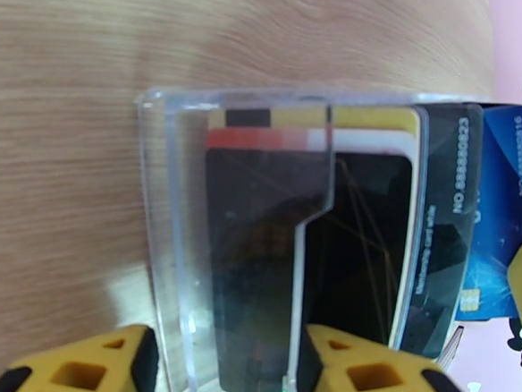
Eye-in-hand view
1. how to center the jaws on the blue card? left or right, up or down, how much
Right: 0.099 m and up: 0.025 m.
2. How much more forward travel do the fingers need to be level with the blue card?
0.030 m.
